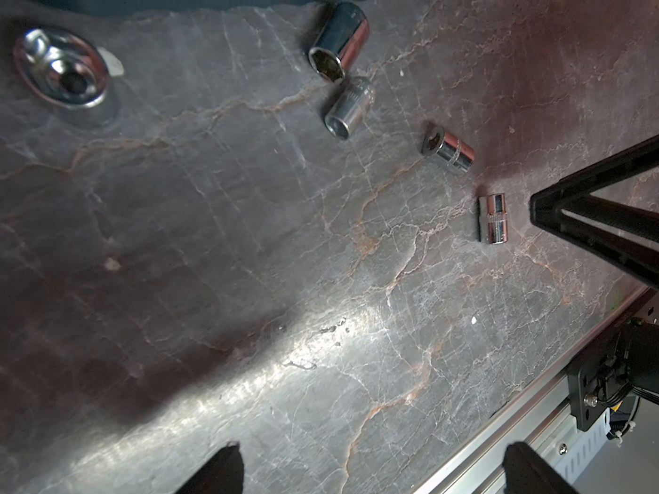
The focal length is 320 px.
For the sockets, what's the left/right correction for the gripper, in inches? No need to be exact. Count right as positive. Answer: +3
How far must you still advance to be level with the sockets, in inches? No need to be exact. Answer: 5
